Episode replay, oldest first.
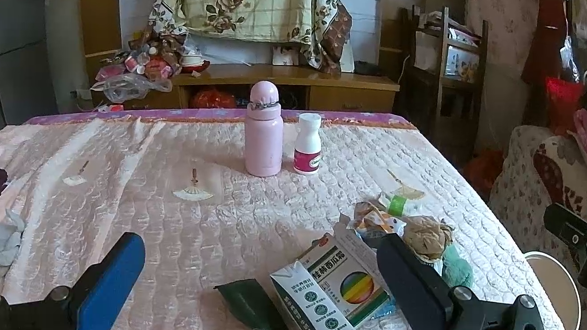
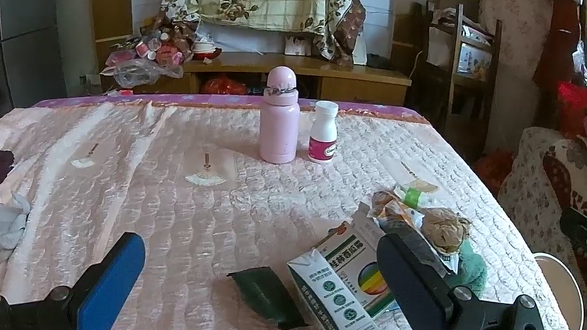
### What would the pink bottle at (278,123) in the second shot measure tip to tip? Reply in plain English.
Measured along its longest side, the pink bottle at (278,123) in the second shot is about 167 mm.

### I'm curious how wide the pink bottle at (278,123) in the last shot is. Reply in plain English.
The width of the pink bottle at (278,123) in the last shot is 65 mm.

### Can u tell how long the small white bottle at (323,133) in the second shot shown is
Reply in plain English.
At its longest, the small white bottle at (323,133) in the second shot shown measures roughly 109 mm.

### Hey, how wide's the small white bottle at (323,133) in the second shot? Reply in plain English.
The real-world width of the small white bottle at (323,133) in the second shot is close to 48 mm.

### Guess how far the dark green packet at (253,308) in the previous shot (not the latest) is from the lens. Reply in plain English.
The distance from the camera to the dark green packet at (253,308) in the previous shot (not the latest) comes out to 237 mm.

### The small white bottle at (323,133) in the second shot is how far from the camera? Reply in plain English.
The camera is separated from the small white bottle at (323,133) in the second shot by 458 mm.

